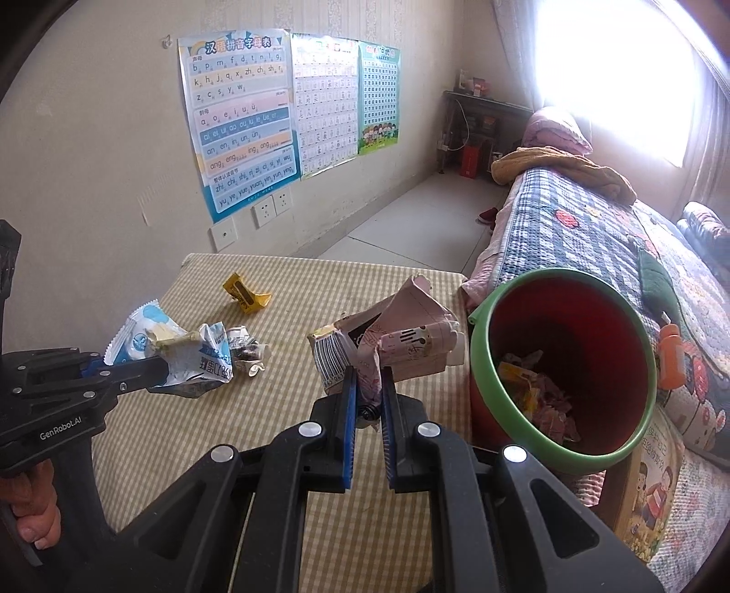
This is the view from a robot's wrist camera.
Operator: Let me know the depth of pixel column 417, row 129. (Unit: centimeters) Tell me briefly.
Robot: 155.5 centimeters, roughly.
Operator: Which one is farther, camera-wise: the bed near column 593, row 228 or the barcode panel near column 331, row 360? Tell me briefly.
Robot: The bed.
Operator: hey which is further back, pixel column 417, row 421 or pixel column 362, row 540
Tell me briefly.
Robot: I think pixel column 362, row 540.
